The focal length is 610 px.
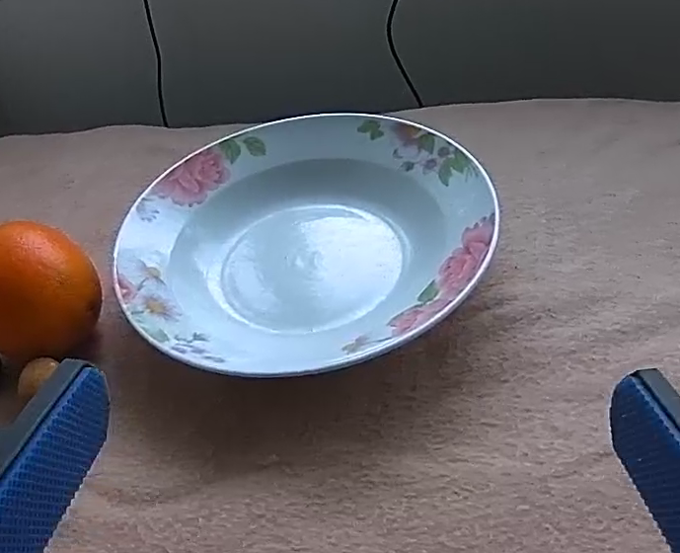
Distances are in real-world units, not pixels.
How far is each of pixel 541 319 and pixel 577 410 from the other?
4.9 cm

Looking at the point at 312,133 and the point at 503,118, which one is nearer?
the point at 312,133

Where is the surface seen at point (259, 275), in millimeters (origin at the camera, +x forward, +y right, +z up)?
(290, -39, 0)

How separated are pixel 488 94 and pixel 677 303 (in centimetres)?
32.8

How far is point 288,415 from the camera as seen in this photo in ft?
0.77

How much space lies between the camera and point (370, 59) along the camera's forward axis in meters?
0.51

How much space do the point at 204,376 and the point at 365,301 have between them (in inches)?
3.03

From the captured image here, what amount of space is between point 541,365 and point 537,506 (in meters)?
0.06

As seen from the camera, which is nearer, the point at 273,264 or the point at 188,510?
the point at 188,510

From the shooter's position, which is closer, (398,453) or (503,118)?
(398,453)

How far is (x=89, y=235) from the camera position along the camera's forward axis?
0.34 metres

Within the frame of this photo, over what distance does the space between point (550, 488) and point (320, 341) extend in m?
0.10

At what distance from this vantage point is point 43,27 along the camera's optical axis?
0.52m

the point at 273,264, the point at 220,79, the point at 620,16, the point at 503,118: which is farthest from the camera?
the point at 220,79

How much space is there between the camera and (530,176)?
0.32 meters

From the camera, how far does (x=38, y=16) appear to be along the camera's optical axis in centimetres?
50.9

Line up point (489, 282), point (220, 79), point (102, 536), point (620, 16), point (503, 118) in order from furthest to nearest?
point (220, 79)
point (620, 16)
point (503, 118)
point (489, 282)
point (102, 536)

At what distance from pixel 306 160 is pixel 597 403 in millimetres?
199

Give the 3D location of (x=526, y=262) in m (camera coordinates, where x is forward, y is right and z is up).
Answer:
(0.277, 0.087, 0.006)

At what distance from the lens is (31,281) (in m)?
0.24

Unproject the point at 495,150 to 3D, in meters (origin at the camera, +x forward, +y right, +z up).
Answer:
(0.345, 0.092, 0.073)

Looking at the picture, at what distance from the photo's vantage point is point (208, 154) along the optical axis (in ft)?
1.07

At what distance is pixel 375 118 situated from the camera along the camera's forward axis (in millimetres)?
326
